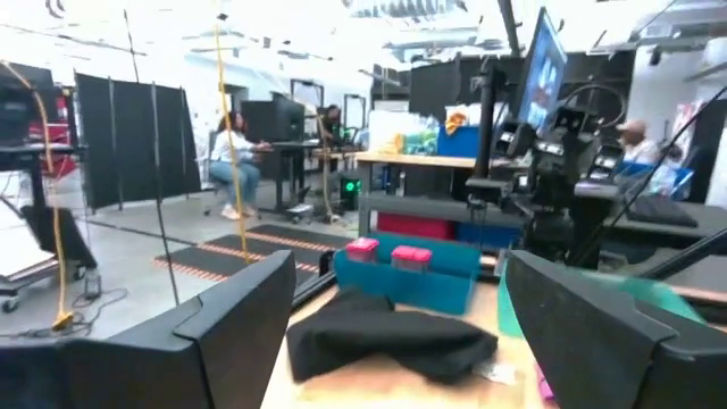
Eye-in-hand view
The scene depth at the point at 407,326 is 0.48 m.
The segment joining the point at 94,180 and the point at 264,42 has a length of 3.11 m.
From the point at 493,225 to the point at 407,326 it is 1.91 m.
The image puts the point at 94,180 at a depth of 4.57 m.
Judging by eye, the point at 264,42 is 5.75 m from the camera.
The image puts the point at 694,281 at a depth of 0.82 m.
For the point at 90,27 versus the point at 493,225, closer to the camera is the point at 493,225.
